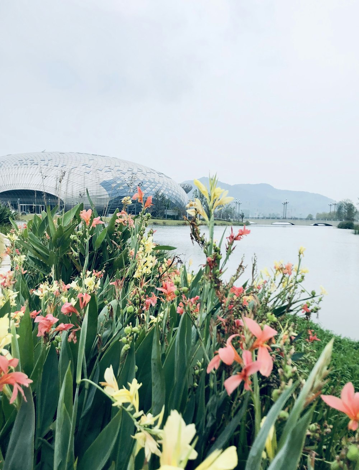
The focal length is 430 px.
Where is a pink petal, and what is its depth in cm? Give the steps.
Pixel: (265, 361)
Edge pixels: (262, 346), (267, 376)
Apparent span = sqrt((267 - 262)**2 + (376 - 346)**2) = 30 px
Actual span ~ 4.8 cm
Distance from the camera = focal length * actual span / apparent span = 430 * 4.8 / 30 = 68.8 cm
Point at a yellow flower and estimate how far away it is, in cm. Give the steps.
Pixel: (127, 395)
Edge pixels: (113, 405), (141, 384)
Apparent span = sqrt((141 - 113)**2 + (405 - 384)**2) = 35 px
Actual span ~ 5.5 cm
Distance from the camera = focal length * actual span / apparent span = 430 * 5.5 / 35 = 67.6 cm
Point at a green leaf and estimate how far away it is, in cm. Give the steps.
Pixel: (48, 392)
Edge pixels: (42, 436), (52, 343)
Apparent span = sqrt((52 - 42)**2 + (436 - 343)**2) = 94 px
Actual span ~ 23.2 cm
Distance from the camera = focal length * actual span / apparent span = 430 * 23.2 / 94 = 106.1 cm
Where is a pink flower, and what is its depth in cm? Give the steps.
Pixel: (261, 344)
Edge pixels: (251, 318), (269, 375)
Apparent span = sqrt((269 - 251)**2 + (375 - 318)**2) = 60 px
Actual span ~ 9.5 cm
Distance from the camera = focal length * actual span / apparent span = 430 * 9.5 / 60 = 68.1 cm
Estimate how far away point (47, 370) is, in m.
1.10
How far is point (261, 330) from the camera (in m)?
0.70
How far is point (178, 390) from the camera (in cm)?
97.0
